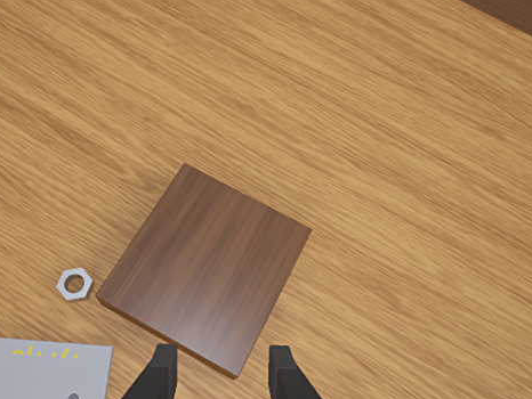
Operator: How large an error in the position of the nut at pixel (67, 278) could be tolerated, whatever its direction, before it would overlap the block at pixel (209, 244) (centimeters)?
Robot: Approx. 0.9 cm.
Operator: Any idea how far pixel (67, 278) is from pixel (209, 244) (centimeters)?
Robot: Approx. 9.3 cm.
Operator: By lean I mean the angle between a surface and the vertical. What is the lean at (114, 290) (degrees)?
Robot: Approx. 90°.
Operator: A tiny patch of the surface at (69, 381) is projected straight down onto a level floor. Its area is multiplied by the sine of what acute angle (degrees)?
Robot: Approx. 90°.
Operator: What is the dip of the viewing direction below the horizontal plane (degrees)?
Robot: Approx. 63°.
